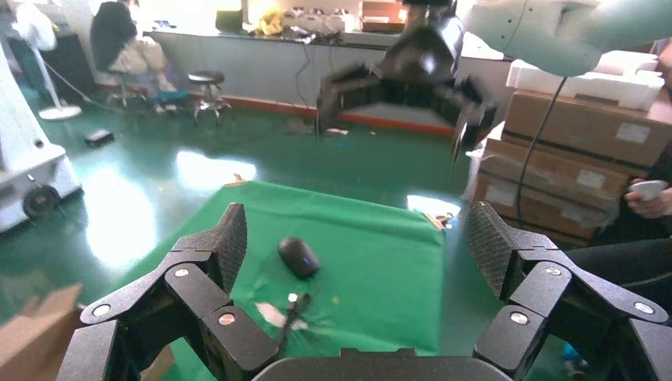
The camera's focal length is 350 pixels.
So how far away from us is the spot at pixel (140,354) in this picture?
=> 0.098 metres from the camera.
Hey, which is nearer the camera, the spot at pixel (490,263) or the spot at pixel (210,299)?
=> Closer: the spot at pixel (210,299)
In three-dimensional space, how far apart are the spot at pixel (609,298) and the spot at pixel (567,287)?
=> About 0.010 metres, straight-line.
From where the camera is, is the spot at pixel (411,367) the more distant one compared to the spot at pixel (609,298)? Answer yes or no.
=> No
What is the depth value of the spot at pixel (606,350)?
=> The camera is 0.095 metres from the spot at pixel (606,350).
